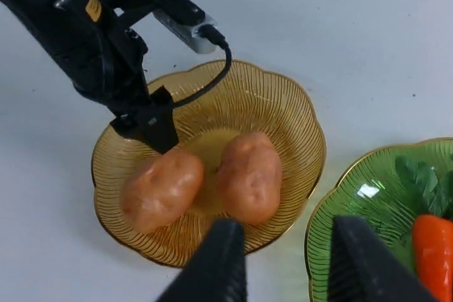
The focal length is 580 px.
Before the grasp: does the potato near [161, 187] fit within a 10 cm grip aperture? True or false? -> true
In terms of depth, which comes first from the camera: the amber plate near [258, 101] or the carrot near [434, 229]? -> The carrot, I think.
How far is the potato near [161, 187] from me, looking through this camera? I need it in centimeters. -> Estimated at 53.4 cm.
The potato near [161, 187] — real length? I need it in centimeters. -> 8.7 cm, roughly.
